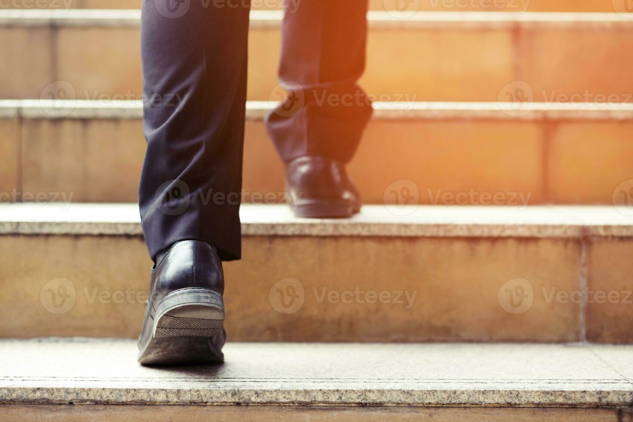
### Quick check: width of the shoe sole at pixel (184, 329)?
The shoe sole at pixel (184, 329): about 100 millimetres.

### Quick check: width of the black leather shoe at pixel (184, 307)?
The black leather shoe at pixel (184, 307): about 90 millimetres.

### longest dimension the shoe heel at pixel (189, 314)
I'd guess 81 millimetres.

### how far away is the shoe sole at pixel (184, 329) from the camera in this shot
I'd say 929 millimetres.

### Find the distance between the shoe heel at pixel (189, 314) and the camera.
The depth is 900 millimetres.

